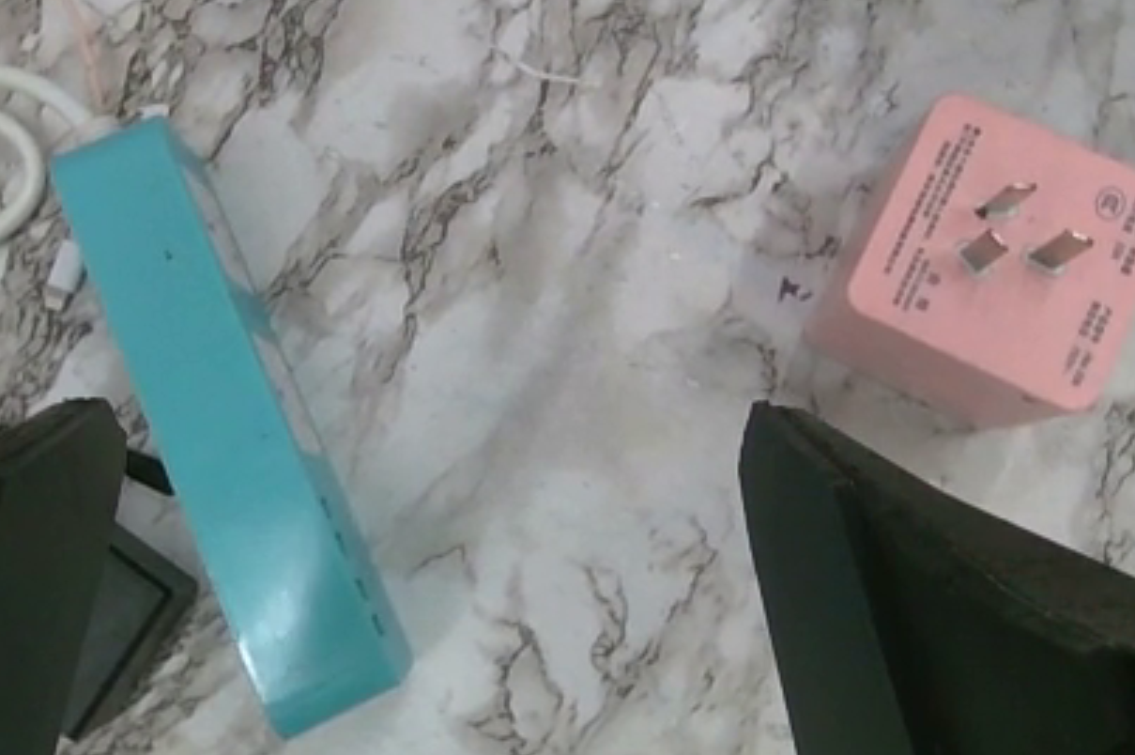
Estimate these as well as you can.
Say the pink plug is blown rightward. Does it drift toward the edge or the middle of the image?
The edge.
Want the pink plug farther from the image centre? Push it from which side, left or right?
Left.
